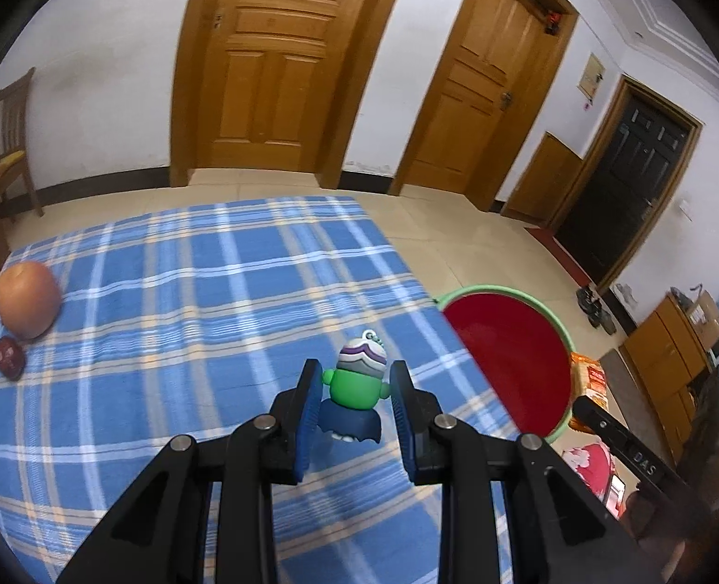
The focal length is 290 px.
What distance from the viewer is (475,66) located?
4.549 ft

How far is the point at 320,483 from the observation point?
151 mm

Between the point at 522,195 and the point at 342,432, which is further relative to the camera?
the point at 522,195

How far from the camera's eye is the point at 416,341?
0.254m

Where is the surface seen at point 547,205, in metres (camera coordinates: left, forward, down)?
(-1.899, 2.338, -0.878)

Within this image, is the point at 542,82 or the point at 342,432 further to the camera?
the point at 542,82

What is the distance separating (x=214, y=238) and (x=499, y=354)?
46.6 cm

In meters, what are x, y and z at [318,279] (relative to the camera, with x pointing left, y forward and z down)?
(0.040, 0.273, -0.012)

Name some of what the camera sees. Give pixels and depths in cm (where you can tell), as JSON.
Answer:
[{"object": "blue plaid tablecloth", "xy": [200, 322], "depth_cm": 20.4}, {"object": "basin", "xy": [511, 359], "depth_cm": 43.2}, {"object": "dark red fruit", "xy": [9, 357]}, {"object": "packet", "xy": [590, 377], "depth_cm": 19.3}, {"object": "apple", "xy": [25, 299]}]

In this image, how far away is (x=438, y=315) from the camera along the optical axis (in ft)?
0.933

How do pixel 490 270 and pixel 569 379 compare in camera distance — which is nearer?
pixel 569 379

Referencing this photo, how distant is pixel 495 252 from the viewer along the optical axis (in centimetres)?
170.2

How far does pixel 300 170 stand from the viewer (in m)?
1.699

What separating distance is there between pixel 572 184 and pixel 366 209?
221.6cm

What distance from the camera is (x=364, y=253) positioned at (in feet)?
1.054

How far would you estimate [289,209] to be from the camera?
0.345 metres

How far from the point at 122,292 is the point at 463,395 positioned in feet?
1.056

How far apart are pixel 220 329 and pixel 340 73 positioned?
1661 mm
